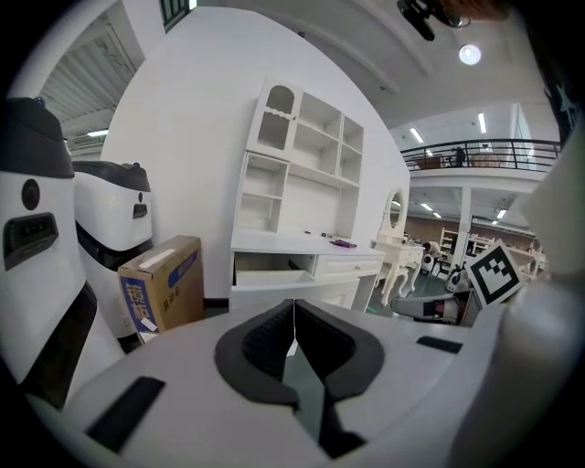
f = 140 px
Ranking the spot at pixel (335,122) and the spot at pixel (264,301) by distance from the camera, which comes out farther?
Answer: The spot at pixel (335,122)
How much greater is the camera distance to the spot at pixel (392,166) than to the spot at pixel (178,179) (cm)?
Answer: About 89cm
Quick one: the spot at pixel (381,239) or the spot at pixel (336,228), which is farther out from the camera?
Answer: The spot at pixel (381,239)
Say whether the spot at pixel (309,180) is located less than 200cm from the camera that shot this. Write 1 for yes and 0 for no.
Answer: 1
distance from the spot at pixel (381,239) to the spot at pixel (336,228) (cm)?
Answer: About 83cm
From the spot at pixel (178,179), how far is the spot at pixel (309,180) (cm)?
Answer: About 106cm
